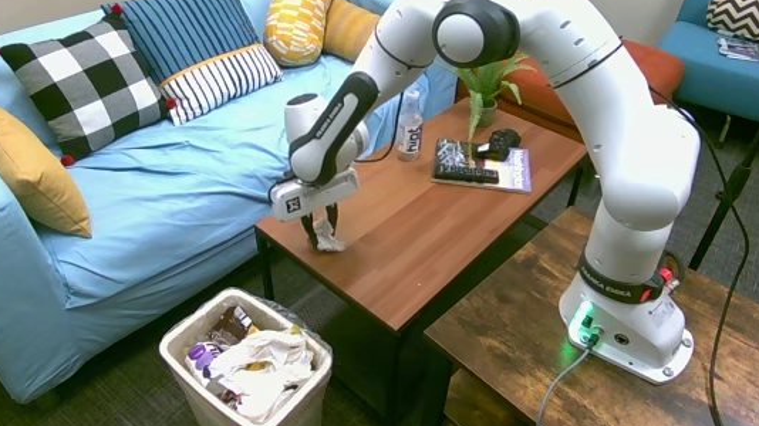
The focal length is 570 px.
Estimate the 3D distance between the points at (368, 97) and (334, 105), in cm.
6.6
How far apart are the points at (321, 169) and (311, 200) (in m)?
0.207
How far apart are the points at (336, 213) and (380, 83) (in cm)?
42.4
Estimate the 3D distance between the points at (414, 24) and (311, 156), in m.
0.298
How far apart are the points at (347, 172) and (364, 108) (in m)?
0.303
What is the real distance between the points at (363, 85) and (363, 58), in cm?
4.9
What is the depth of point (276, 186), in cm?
116.4
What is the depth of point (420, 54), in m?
0.901
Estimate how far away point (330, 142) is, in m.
0.987
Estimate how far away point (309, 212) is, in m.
1.211
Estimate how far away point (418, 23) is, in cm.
86.8
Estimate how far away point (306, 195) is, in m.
1.194
